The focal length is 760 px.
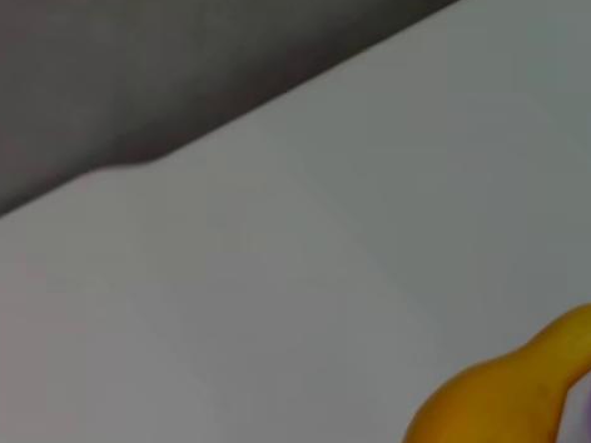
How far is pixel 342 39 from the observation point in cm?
55.7

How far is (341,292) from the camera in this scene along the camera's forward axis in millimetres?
413

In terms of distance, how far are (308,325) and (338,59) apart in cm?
24.0

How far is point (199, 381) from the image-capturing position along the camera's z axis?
398 mm

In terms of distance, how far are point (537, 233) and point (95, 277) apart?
25.7cm

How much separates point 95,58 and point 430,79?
0.707ft

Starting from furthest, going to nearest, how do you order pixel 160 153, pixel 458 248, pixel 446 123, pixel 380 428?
pixel 160 153 > pixel 446 123 > pixel 458 248 > pixel 380 428

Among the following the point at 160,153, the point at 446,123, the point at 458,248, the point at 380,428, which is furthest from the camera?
the point at 160,153

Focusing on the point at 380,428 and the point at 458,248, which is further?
the point at 458,248

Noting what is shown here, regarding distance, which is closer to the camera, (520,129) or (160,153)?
(520,129)

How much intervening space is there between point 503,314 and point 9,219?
1.084ft

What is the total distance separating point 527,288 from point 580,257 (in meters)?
0.032

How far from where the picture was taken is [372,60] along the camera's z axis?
529 millimetres

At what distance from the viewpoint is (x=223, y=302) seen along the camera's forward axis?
16.83 inches

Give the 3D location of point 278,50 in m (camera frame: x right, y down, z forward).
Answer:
(-0.012, -0.120, 0.539)

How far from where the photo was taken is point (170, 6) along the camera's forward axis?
1.595 ft

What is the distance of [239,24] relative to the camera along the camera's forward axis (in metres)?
0.514

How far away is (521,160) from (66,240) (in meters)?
0.284

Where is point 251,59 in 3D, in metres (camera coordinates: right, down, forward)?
(-0.031, -0.113, 0.534)

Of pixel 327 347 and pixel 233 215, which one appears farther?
pixel 233 215

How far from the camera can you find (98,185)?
515 mm

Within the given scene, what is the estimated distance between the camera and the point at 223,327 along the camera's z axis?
0.417 metres

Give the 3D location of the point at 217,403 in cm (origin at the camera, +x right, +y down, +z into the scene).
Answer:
(-4.0, 9.3, 38.7)
